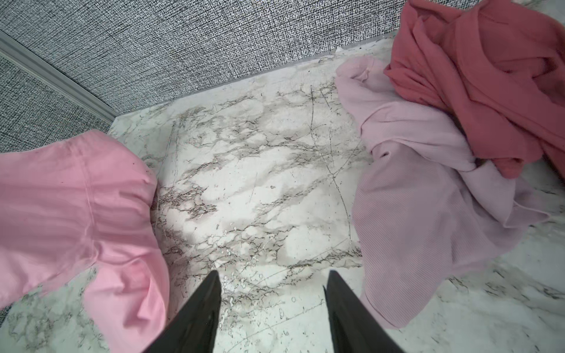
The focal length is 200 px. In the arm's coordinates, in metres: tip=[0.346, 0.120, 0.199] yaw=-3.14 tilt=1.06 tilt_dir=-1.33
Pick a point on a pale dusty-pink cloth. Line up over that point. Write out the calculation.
Pale dusty-pink cloth: pixel (440, 214)
Going straight down, the gripper lands at: (330, 291)
Offset right in the picture ≈ 0.127 m
Offset up in the picture ≈ 0.064 m
Picture right, in the arm's axes = (cos(yaw), sin(yaw)) = (cos(-3.14), sin(-3.14)) = (-1.000, -0.002)
Picture up, in the arm's axes = (-sin(yaw), cos(yaw)) = (0.002, -1.000)
Move = offset right × picture right + offset up × picture up = 0.127 × (-1.000, -0.002) + 0.064 × (0.002, -1.000) = (-0.127, -0.064) m
Goal = tip + move = (0.346, 0.120) + (-0.127, -0.064) = (0.219, 0.056) m
Length of the move = √((-0.127)² + (-0.064)²) = 0.142 m
Lined up already (within 0.02 m)? 0.142 ≥ 0.02, so no
